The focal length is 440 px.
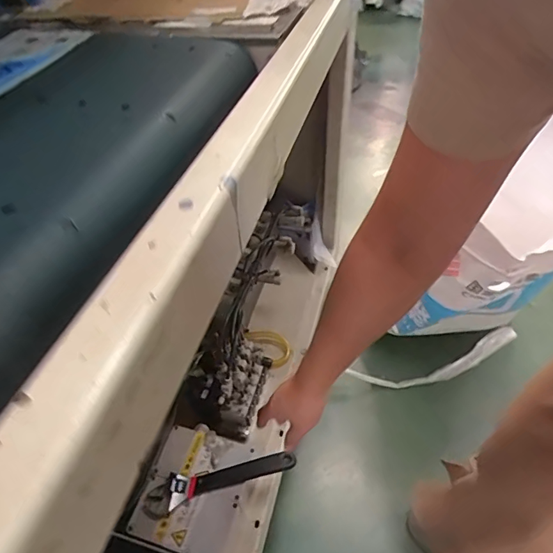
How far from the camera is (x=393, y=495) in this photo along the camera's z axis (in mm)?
958

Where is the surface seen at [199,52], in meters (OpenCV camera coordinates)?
(-0.096, -0.280, 0.534)

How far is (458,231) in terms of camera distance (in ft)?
1.089

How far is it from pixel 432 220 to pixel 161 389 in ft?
0.723

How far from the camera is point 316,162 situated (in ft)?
3.540

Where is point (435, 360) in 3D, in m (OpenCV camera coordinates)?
(0.405, 0.213, 1.156)

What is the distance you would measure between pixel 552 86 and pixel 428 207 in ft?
0.347

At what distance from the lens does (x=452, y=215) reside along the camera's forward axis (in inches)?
12.64

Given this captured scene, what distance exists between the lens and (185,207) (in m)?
0.294

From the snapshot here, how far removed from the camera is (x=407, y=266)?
0.349 metres

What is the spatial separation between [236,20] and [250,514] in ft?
2.536

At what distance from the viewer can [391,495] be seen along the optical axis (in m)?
0.953

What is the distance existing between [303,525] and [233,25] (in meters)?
0.920

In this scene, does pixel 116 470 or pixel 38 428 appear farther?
pixel 116 470

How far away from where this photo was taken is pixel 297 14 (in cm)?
62.0

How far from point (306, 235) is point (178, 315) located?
3.116ft

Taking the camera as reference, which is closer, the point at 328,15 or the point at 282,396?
the point at 282,396

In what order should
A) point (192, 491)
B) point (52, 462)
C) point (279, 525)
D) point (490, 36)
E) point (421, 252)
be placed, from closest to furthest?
point (52, 462)
point (490, 36)
point (421, 252)
point (192, 491)
point (279, 525)

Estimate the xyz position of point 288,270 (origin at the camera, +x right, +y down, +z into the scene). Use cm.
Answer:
(2.8, -1.6, 110.2)

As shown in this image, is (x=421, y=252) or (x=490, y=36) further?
(x=421, y=252)

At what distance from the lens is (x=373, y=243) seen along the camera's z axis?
367mm

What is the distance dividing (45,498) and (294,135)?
1.396 feet

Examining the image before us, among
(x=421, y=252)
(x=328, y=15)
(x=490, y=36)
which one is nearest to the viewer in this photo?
(x=490, y=36)
